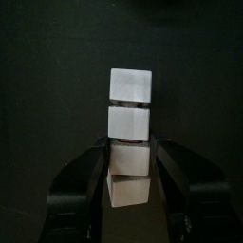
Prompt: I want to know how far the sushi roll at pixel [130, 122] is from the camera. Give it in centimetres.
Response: 12.1

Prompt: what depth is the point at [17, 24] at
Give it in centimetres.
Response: 18.1

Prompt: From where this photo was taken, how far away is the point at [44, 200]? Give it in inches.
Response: 8.3

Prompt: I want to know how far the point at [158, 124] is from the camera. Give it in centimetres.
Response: 17.0

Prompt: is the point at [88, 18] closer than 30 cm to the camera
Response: Yep.

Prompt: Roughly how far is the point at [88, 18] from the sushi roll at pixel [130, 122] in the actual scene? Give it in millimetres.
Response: 104

